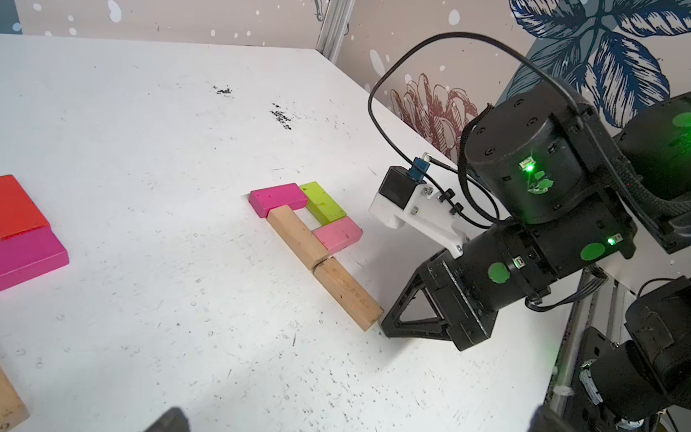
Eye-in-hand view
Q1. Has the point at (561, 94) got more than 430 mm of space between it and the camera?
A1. nope

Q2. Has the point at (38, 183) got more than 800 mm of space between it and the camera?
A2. nope

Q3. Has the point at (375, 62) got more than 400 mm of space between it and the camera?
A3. yep

